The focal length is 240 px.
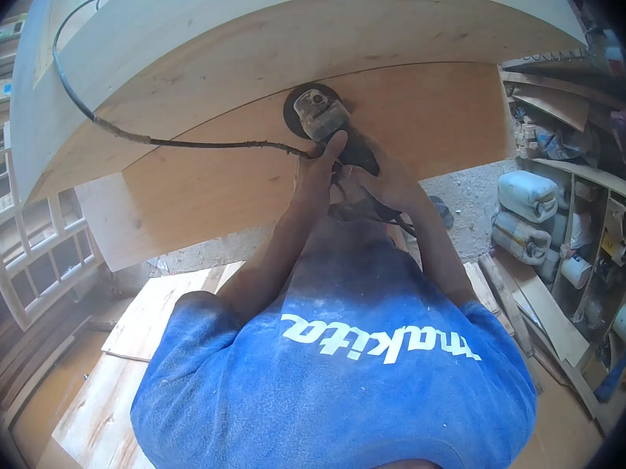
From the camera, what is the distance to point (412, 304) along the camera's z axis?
0.27m

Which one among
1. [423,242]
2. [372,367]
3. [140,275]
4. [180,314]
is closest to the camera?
[372,367]

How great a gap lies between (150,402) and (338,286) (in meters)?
0.26

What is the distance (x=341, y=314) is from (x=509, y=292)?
168.0 centimetres

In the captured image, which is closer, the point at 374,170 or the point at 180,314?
the point at 180,314

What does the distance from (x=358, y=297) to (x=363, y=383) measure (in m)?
0.13

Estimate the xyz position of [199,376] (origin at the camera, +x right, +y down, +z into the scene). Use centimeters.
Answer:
(-10.4, 13.3, 17.7)

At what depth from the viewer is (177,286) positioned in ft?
4.63

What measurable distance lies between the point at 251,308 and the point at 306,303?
0.13 metres

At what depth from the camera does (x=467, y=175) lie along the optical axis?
4.198ft

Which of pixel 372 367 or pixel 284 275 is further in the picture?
pixel 284 275

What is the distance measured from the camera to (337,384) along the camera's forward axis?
16.9cm

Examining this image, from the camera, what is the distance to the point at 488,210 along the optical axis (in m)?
1.34

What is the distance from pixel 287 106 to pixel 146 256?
1.786ft

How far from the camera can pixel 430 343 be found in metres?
0.21

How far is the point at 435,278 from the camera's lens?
1.152 ft

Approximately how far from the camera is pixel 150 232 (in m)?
0.52

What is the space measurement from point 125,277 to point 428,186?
240.0 centimetres

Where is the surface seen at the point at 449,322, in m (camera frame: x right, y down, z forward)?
(0.177, 0.114, 0.259)

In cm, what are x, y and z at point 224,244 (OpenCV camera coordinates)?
(-56.4, 6.4, 146.0)

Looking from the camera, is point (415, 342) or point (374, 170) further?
point (374, 170)

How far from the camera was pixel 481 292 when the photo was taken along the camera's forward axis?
4.327 feet

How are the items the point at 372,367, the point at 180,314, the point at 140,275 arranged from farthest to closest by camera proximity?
1. the point at 140,275
2. the point at 180,314
3. the point at 372,367
